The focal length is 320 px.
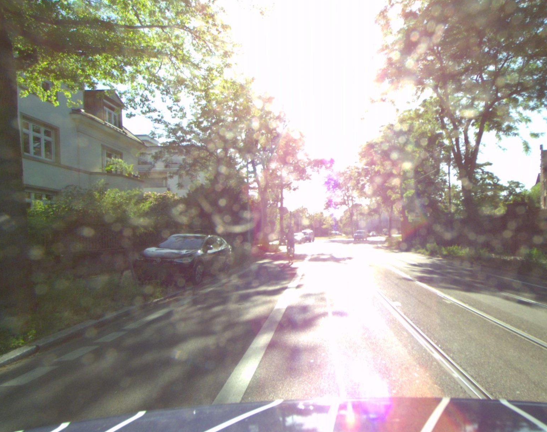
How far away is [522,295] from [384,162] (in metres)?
19.1

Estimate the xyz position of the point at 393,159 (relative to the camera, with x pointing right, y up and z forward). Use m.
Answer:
(9.93, 4.60, 25.47)

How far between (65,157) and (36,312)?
15.1 m

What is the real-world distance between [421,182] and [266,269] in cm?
3080

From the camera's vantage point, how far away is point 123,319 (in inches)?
281

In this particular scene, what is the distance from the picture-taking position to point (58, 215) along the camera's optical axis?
488 inches

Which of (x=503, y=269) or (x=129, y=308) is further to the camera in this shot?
(x=503, y=269)

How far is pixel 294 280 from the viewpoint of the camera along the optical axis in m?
11.5

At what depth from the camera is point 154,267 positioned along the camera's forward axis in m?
10.3

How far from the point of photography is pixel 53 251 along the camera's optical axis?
1140 cm

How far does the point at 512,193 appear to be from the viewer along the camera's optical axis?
6683 cm

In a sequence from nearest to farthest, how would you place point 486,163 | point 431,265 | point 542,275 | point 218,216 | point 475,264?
point 542,275
point 475,264
point 431,265
point 218,216
point 486,163

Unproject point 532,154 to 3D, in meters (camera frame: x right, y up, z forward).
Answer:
(13.59, 3.26, 14.86)

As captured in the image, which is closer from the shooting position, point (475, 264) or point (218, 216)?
point (475, 264)

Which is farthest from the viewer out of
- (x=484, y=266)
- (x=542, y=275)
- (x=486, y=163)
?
(x=486, y=163)

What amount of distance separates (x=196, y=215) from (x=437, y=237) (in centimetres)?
2106

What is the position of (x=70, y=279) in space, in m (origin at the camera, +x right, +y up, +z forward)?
(-6.36, -2.13, 11.95)

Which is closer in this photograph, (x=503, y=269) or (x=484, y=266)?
(x=503, y=269)

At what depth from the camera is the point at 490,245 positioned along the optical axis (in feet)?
58.1

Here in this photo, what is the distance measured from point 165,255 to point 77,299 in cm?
332

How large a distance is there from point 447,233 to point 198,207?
20627 mm

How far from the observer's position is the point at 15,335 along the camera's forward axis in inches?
226

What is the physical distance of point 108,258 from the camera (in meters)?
13.9
